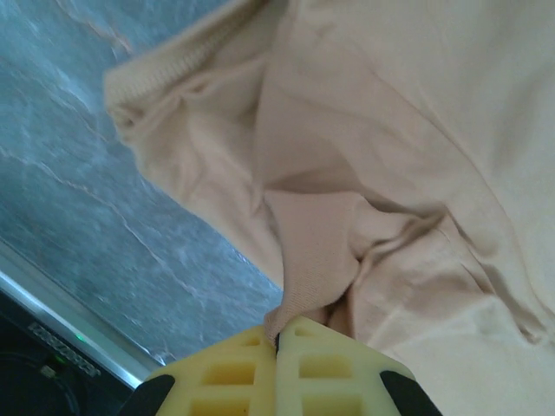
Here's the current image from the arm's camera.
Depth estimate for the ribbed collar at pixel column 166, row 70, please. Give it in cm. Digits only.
13.6

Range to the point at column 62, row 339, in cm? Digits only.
19.5

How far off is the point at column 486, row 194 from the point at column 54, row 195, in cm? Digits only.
20.2

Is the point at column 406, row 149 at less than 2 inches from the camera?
no

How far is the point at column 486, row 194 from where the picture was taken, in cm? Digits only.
14.3

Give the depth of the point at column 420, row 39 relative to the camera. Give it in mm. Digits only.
129

